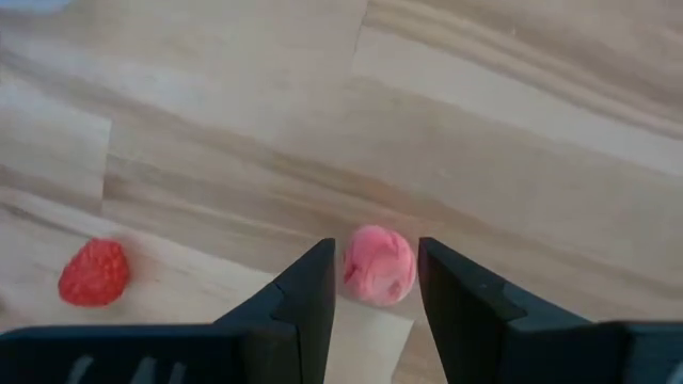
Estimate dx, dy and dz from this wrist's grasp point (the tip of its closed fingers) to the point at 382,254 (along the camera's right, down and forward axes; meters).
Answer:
(0.002, 0.003, 0.013)

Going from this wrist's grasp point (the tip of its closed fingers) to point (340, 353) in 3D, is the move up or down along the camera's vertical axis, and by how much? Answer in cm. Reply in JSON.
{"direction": "down", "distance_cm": 5.3}

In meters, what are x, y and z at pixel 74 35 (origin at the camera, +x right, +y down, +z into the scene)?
(-0.108, -0.062, 0.134)

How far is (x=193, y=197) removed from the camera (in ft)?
0.474

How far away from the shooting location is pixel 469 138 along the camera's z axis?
128 millimetres

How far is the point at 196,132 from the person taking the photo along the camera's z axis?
13.8cm

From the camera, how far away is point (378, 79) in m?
0.126

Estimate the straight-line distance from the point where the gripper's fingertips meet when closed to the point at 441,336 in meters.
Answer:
0.032

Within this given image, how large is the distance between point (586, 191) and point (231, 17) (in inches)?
5.80

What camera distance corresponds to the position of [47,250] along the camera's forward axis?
0.158m

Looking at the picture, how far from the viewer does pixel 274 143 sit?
0.136 m

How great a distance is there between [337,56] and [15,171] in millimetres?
151

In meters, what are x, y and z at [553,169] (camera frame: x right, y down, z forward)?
(0.076, -0.009, 0.127)

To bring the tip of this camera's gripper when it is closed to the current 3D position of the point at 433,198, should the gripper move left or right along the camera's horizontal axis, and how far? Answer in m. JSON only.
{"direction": "right", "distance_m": 0.023}

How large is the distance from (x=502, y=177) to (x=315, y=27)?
8.9 centimetres

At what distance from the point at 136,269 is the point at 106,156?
0.052m

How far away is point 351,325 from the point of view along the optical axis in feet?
0.493

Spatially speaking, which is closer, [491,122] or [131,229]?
[491,122]

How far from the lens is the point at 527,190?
0.130 meters

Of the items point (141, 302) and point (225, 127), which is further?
point (141, 302)

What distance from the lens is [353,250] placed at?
0.128 m

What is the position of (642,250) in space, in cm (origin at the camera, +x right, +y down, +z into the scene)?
(11.2, 2.2, 13.0)

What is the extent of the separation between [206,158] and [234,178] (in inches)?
0.55

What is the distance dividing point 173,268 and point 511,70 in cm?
15.9
